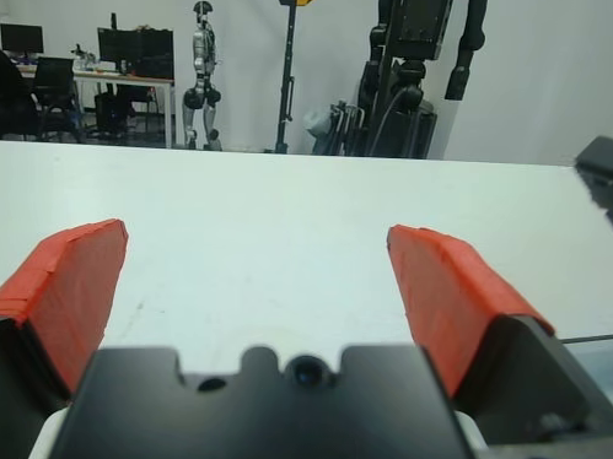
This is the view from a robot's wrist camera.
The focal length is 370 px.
What's the depth to the point at (x=263, y=306)? No need to be exact. Spell it out. -> Twenty-three centimetres.
I want to know how far the point at (x=146, y=335) is from the camera. No need to be exact. Spell it out. -> Nineteen centimetres.
Work out how far the point at (x=590, y=276) is from the camera's viewpoint. No need to be exact. Spell it out. -> Thirty-four centimetres.
does the camera sit more than 100 centimetres from the point at (x=542, y=7) -> Yes.
Calculate the distance from the point at (x=163, y=279) to the point at (x=263, y=306). No need to be exact. Spell it out. -> Seven centimetres.
camera to the point at (x=539, y=237) distance pls
No need to be exact. Spell it out. -> Forty-two centimetres.
